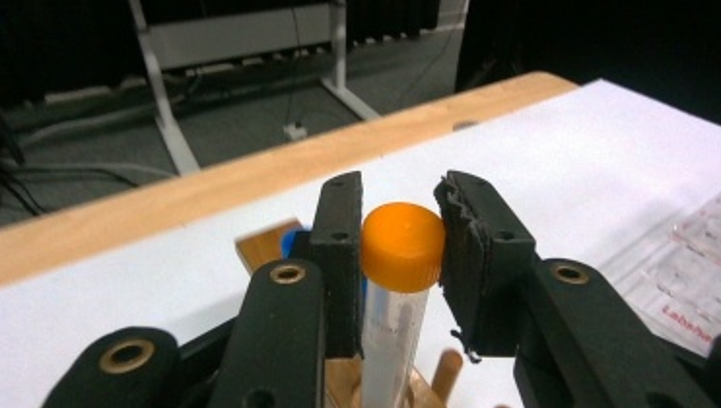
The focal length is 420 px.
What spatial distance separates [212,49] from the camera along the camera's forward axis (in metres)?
1.590

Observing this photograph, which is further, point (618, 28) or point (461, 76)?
point (461, 76)

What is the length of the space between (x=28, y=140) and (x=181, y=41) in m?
0.697

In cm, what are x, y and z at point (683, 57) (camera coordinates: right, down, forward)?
(69.6, -31.7, 89.1)

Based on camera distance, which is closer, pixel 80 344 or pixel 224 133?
pixel 80 344

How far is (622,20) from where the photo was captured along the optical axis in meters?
0.999

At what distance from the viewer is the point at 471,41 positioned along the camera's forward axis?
58.64 inches

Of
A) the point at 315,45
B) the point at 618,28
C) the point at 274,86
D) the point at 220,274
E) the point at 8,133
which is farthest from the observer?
the point at 315,45

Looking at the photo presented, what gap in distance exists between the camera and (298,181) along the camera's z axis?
43.1 centimetres

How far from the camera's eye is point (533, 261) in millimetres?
73

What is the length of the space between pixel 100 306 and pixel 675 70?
44.67 inches

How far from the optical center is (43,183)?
1388mm

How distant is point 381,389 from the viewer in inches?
4.67

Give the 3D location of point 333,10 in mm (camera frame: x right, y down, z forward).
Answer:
(-109, -784, 1690)

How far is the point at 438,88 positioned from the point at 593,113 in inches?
60.77

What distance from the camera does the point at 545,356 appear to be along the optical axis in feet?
0.225

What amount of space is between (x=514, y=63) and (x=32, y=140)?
1782 millimetres

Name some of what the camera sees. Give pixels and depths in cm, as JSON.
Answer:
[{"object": "upright orange-capped tube", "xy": [393, 331], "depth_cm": 9.7}]
